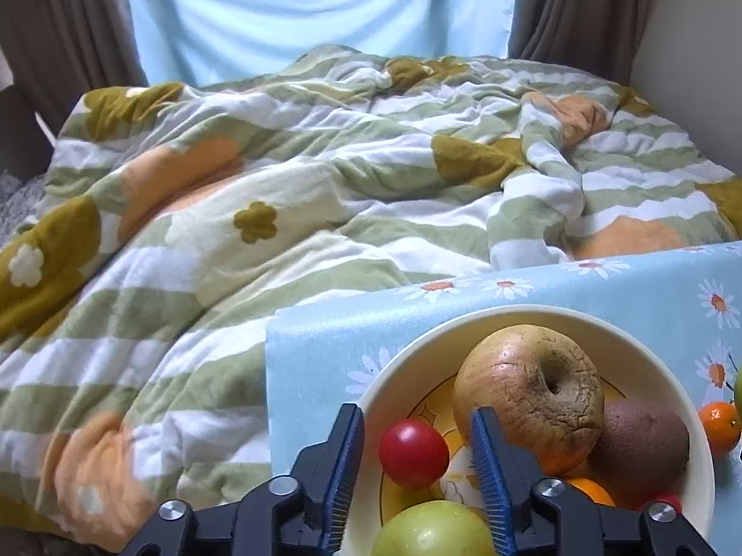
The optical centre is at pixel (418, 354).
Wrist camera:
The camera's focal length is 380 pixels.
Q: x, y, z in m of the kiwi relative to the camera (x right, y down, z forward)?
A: (0.107, 0.067, 0.155)
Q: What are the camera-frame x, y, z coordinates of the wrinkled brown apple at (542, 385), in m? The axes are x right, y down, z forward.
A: (0.050, 0.027, 0.147)
